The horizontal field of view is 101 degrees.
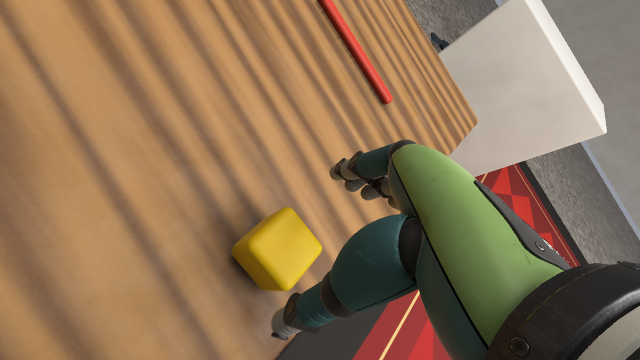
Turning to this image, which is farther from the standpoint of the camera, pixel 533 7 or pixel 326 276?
pixel 533 7

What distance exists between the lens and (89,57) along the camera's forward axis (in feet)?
0.857

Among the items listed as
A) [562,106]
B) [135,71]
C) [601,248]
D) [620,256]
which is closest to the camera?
[135,71]

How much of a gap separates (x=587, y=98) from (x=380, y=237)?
1.999 meters

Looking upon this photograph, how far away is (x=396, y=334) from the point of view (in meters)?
1.280

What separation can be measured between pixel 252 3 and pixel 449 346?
0.482m

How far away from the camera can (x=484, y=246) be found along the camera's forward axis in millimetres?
74

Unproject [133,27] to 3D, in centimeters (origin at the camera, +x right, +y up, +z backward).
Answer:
(-20.6, 16.8, -29.5)

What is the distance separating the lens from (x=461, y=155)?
198.1 centimetres

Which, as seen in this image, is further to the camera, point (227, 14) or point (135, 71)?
point (227, 14)

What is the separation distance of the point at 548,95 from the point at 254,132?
1867 millimetres

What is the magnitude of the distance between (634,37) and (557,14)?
1.237 meters

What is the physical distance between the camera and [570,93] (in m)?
1.458

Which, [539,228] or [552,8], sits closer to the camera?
[539,228]

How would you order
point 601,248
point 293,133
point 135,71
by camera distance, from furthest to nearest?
1. point 601,248
2. point 293,133
3. point 135,71

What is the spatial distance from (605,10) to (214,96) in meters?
7.336

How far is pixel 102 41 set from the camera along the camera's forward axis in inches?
10.73

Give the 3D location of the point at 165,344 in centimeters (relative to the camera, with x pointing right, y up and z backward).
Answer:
(-12.9, -13.7, -22.3)

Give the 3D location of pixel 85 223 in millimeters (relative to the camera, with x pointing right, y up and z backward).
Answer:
(-193, -36, -220)

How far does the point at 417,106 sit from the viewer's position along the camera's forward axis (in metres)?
0.589

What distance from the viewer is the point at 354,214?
15.15 inches

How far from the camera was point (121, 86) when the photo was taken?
26.9 cm

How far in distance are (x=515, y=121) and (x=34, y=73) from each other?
207.9 cm
